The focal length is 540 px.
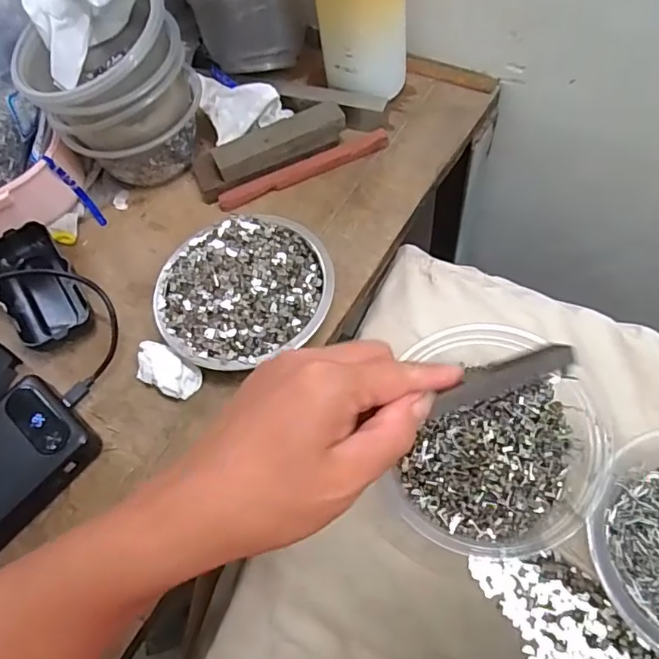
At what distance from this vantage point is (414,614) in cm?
31.0

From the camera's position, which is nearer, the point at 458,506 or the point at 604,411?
the point at 458,506

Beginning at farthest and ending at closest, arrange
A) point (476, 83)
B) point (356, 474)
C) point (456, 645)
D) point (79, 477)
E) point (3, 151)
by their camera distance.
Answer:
point (476, 83) → point (3, 151) → point (79, 477) → point (456, 645) → point (356, 474)

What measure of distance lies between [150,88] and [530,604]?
0.417 meters

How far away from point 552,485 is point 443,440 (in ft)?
0.226

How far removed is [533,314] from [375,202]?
14.9cm

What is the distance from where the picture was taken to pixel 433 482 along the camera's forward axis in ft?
1.048

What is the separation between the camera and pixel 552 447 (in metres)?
0.327

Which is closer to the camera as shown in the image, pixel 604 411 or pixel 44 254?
pixel 604 411

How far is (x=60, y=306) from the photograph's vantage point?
42.8 centimetres

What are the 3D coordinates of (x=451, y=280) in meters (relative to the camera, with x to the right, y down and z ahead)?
(0.097, -0.039, 0.431)

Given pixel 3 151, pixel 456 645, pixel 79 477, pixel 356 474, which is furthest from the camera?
pixel 3 151

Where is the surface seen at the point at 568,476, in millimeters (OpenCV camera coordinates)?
(143, 88, 323)

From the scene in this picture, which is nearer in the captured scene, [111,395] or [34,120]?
[111,395]

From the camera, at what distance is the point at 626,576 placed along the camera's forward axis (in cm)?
29.2

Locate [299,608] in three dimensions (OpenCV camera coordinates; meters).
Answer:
(-0.018, 0.166, 0.322)

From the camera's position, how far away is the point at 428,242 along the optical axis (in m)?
0.705

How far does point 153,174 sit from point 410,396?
12.39 inches

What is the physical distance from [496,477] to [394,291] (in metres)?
0.168

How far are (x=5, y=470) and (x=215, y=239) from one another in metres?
0.199

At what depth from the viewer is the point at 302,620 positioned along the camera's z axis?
0.319m

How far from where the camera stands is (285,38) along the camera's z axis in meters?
0.473

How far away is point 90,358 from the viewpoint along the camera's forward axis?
39.4 centimetres
